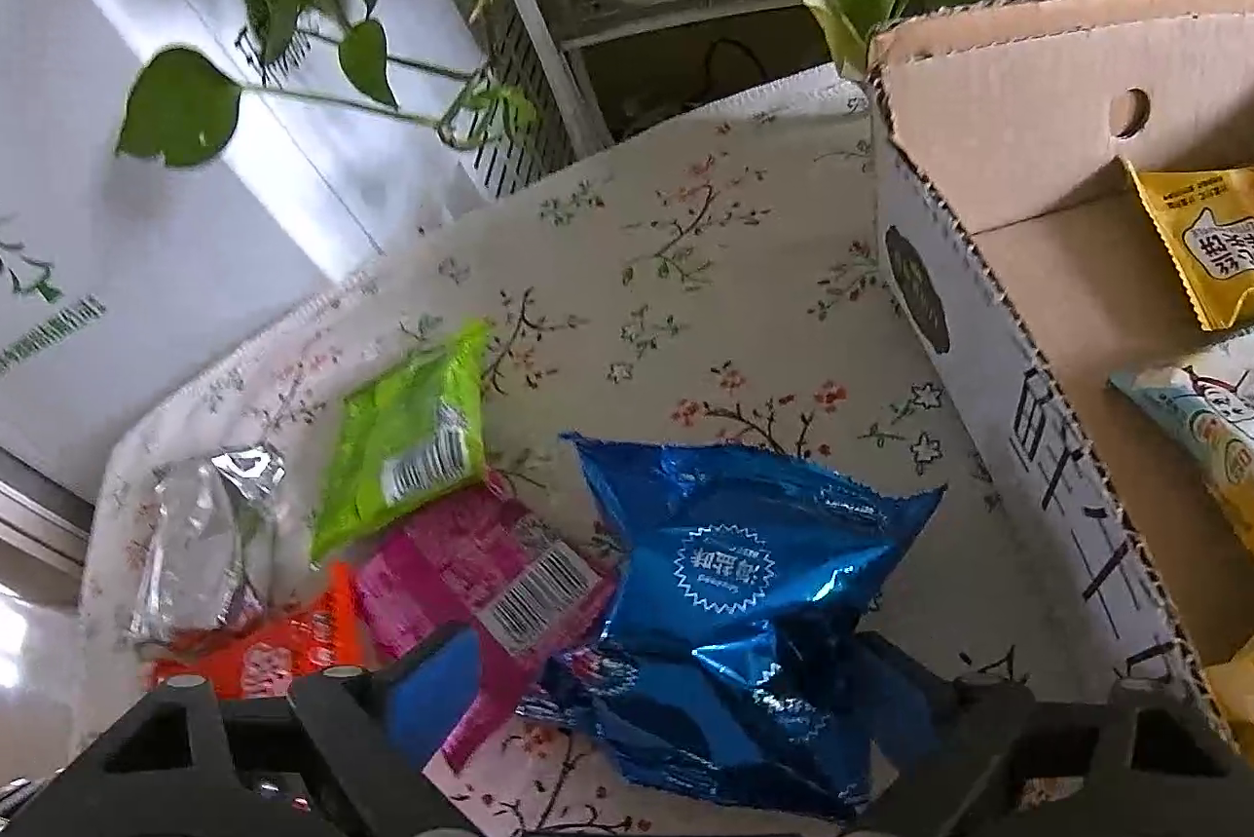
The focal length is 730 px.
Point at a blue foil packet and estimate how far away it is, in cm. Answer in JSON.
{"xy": [741, 584], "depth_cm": 14.3}
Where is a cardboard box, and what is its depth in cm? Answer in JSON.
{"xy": [1004, 126], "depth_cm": 17.4}
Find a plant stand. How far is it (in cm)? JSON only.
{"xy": [540, 12], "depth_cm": 44.3}
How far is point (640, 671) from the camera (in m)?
0.146
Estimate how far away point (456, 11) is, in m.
0.445
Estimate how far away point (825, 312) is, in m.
0.234
